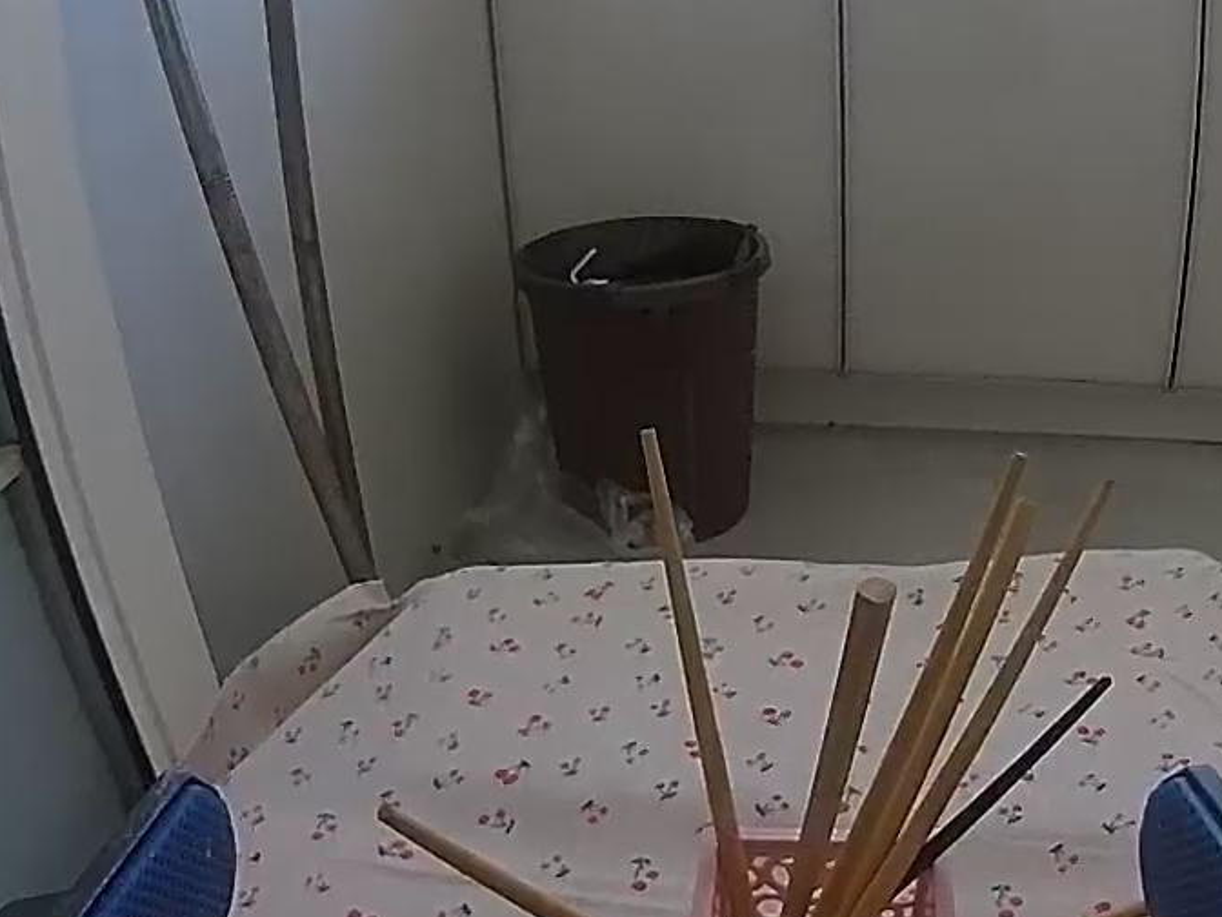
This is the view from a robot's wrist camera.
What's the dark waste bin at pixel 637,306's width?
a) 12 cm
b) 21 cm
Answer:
b) 21 cm
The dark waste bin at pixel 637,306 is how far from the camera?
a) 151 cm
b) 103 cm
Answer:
b) 103 cm
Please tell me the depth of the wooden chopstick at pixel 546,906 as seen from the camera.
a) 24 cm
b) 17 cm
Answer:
a) 24 cm
